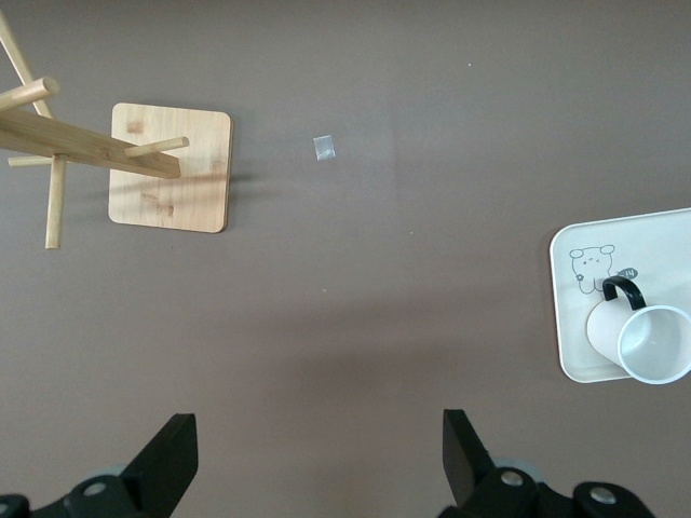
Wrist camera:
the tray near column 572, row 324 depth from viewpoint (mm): 565
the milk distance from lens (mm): not found
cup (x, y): column 647, row 343
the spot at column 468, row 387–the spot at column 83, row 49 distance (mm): 697
